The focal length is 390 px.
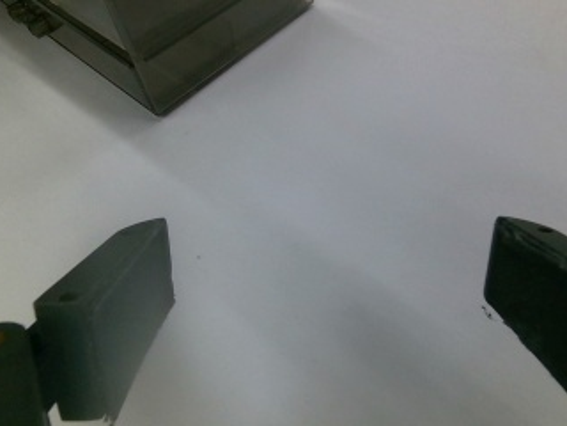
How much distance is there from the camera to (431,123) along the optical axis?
0.20 metres

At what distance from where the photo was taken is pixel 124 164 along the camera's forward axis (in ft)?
0.65

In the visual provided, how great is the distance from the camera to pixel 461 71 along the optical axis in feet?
0.70

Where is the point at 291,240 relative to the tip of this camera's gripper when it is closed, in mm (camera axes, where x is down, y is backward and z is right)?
(6, -57, -8)

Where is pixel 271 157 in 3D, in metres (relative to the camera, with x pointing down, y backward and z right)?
(-0.028, -0.194, -0.006)

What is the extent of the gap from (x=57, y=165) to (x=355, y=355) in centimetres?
17.5

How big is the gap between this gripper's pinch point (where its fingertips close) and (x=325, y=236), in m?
0.06

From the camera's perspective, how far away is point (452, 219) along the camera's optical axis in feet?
0.55

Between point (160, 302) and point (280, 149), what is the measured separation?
120 millimetres

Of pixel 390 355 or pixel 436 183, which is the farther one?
pixel 436 183

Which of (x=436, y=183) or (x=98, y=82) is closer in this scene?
(x=436, y=183)

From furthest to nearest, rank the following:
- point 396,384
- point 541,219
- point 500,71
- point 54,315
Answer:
point 500,71 → point 541,219 → point 396,384 → point 54,315

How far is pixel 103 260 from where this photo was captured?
79 mm

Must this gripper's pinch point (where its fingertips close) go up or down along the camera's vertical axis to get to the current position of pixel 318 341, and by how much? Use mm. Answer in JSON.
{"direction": "down", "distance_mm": 43}

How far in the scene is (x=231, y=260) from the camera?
0.17 meters

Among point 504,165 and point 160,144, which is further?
point 160,144

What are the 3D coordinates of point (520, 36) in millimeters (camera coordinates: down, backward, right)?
(-106, -227, 143)

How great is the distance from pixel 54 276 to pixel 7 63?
167mm

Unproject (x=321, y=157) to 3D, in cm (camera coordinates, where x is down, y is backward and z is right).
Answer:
(-2.8, -19.1, 1.9)

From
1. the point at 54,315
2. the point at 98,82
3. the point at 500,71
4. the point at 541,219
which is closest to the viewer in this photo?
the point at 54,315

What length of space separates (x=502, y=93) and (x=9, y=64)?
29.9 centimetres

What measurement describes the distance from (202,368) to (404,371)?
75 mm

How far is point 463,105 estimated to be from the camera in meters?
0.20

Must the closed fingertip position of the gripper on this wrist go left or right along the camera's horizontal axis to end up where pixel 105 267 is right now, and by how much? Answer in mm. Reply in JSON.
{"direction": "left", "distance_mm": 46}

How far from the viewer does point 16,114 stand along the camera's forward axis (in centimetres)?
22.6

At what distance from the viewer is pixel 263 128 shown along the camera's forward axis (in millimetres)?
204

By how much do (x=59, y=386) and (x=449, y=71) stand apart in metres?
0.23
